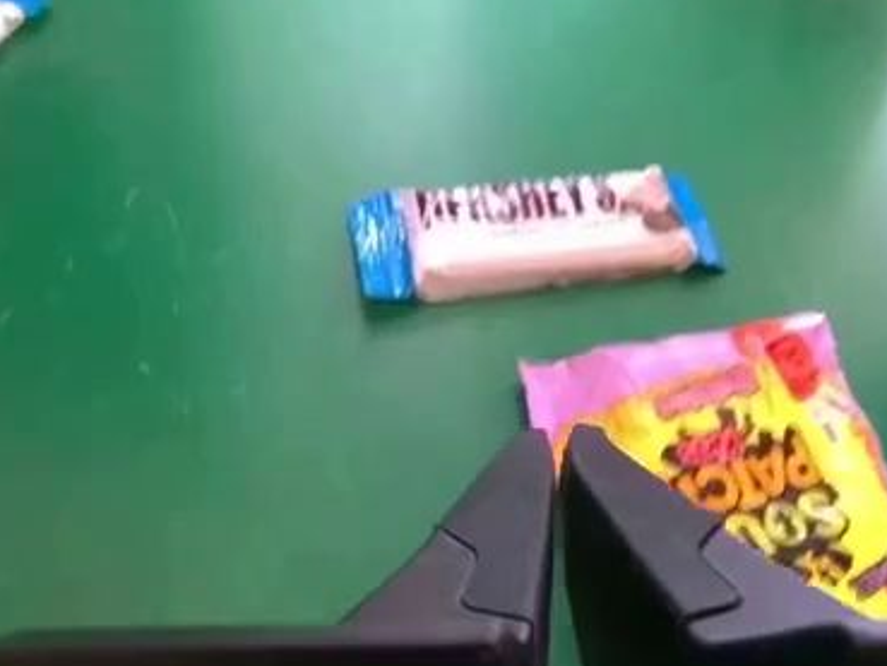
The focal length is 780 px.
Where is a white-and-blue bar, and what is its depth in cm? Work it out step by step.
Pixel: (537, 227)
Endpoints: (351, 251), (710, 220)
Span in pixels = √((710 − 351)² + (251 − 220)²) = 360 px
Physical span ≈ 9.4 cm
Depth = focal length × physical span / span in pixels = 780 × 9.4 / 360 = 20.4 cm
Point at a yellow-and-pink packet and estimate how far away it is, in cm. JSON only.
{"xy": [777, 484], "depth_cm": 15.9}
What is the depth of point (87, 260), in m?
0.18
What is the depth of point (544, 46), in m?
0.25
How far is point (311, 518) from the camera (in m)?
0.15
